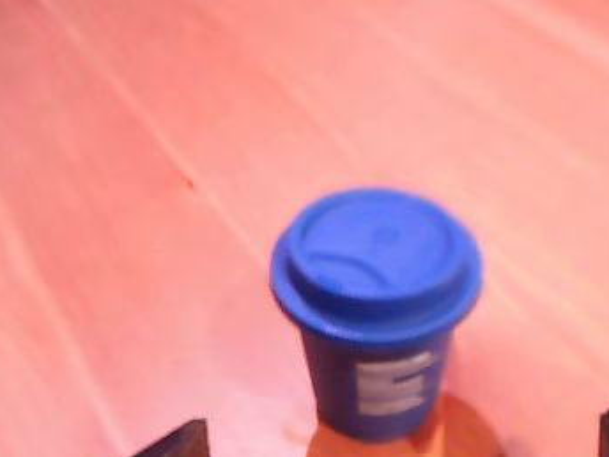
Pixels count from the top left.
1. Find the depth of the coffee capsule located at (377, 310). Give it in cm. A rough figure will do. Say it as you would aloud.
Twelve centimetres
2. how far away is pixel (231, 218) from the camera in this shot
Give it in cm. A rough figure will do. Say it as you would aloud.
Twenty-one centimetres
3. How much extra distance from the camera does pixel (516, 169) have compared with pixel (448, 450), in cm? A rough figure will do. Say it as you would aloud.
Seven centimetres
4. Judging from the image, how far is pixel (448, 450) from the coffee capsule located at (377, 310), in cm? A rough figure will do. Say it as you would aloud.
Four centimetres
5. Which is closer: pixel (477, 278), pixel (195, 218)?
Pixel (477, 278)
6. Estimate the true distance between pixel (477, 278) and pixel (231, 218). Give it in cm. A rough figure will do. Say it as you would aloud.
Nine centimetres
7. Tell me the distance between the camera and pixel (592, 160). Give it in cm. A rough figure will do. Say it as you would aloud.
Twenty-two centimetres
8. Checking: how far is pixel (307, 142) from my camera right now, in cm? A rough figure will do. Say it as you would aloud.
Twenty-three centimetres
